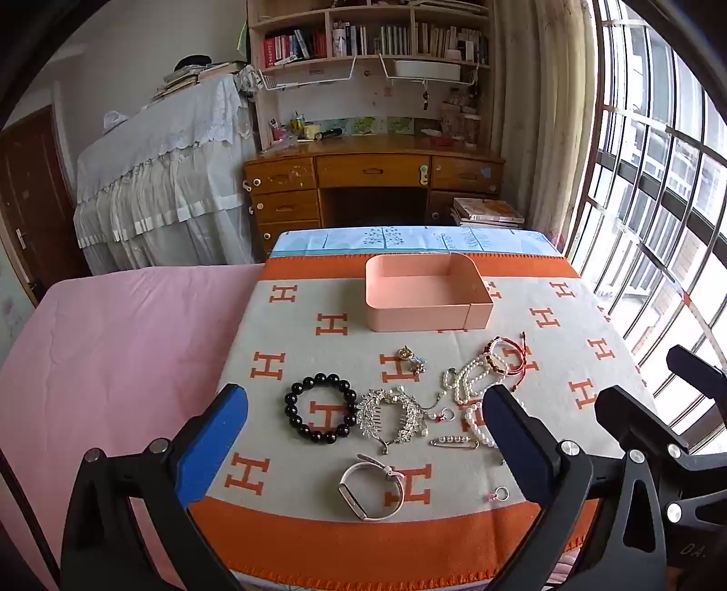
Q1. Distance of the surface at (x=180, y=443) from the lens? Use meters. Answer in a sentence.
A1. The image puts the surface at (x=180, y=443) at a depth of 0.07 m.

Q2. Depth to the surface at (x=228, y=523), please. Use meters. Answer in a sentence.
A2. The surface at (x=228, y=523) appears at a camera distance of 0.20 m.

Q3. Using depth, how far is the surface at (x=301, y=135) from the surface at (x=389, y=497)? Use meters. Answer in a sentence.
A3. The real-world distance between the surface at (x=301, y=135) and the surface at (x=389, y=497) is approximately 1.62 m.

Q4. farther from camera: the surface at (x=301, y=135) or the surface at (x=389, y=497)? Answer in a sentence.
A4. Comparing how far the surface at (x=301, y=135) and the surface at (x=389, y=497) are from the camera, the farther is the surface at (x=301, y=135).

